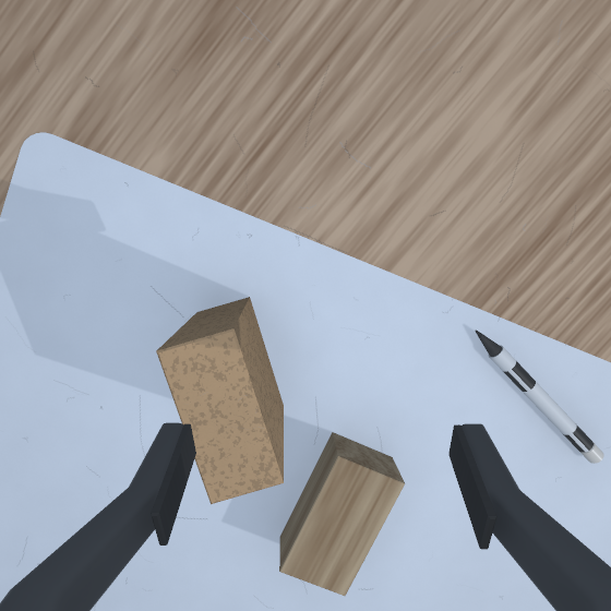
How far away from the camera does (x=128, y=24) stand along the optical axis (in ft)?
0.739

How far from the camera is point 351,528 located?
0.244 meters

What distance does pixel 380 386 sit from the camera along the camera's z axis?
26.2cm

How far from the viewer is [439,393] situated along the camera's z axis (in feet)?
0.869

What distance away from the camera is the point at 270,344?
0.255 metres

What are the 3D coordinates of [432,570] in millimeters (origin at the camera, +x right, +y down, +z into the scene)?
(81, 168, 284)

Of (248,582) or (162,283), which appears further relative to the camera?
(248,582)

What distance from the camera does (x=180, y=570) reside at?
0.276 m

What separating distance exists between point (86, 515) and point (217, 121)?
239 mm

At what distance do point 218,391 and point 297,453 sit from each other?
11.4 centimetres

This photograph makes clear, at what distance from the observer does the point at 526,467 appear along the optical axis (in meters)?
0.276

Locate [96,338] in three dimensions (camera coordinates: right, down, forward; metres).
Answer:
(-0.116, 0.019, 0.250)

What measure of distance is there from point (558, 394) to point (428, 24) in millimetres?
220

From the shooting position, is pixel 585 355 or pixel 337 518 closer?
pixel 337 518

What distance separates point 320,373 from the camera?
0.259m

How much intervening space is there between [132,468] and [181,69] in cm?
22.3
